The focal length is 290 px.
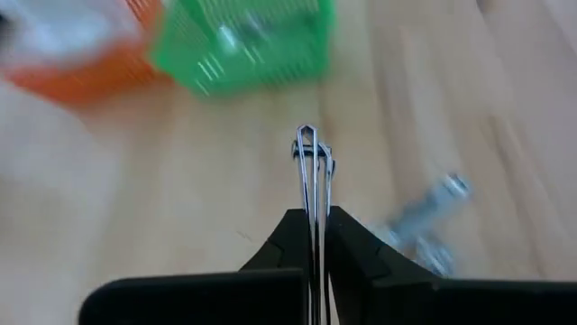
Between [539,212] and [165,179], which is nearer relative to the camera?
[539,212]

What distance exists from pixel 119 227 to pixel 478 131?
280 millimetres

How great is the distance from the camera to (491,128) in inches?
7.98

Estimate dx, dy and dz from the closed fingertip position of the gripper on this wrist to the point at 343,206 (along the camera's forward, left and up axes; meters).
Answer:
(0.091, -0.026, -0.009)

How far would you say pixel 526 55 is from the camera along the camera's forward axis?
0.733ft

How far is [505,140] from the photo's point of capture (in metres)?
0.197

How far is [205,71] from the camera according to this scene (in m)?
0.250

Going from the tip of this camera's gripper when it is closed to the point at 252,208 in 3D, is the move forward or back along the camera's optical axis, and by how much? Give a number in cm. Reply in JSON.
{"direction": "forward", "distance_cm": 10.5}

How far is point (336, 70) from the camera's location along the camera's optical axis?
256mm

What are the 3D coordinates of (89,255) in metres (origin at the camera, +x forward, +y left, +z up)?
(0.226, 0.158, -0.070)

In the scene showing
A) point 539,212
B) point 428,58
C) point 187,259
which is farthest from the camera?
point 428,58

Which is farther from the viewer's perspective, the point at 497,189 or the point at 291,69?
the point at 291,69

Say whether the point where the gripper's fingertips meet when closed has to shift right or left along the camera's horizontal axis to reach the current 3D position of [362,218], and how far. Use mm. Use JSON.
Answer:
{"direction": "right", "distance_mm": 38}

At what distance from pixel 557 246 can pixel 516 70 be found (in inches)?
5.18

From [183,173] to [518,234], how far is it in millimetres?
237

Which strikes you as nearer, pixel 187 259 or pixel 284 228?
pixel 284 228

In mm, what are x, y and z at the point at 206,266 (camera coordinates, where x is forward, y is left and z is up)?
(202, 58, -70)

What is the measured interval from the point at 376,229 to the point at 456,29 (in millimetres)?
191

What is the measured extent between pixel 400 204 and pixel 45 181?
31.4 cm

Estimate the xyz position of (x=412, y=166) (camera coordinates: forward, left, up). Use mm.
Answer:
(203, -85, -1)

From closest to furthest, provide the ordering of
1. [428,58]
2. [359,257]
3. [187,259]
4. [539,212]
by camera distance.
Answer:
[359,257] → [539,212] → [187,259] → [428,58]

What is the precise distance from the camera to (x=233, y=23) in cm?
30.4

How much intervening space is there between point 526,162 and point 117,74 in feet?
1.183

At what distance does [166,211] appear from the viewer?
0.751 ft

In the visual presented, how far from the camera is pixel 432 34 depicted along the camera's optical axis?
252mm

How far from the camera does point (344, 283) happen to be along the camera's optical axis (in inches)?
2.97

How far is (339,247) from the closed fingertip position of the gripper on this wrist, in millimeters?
31
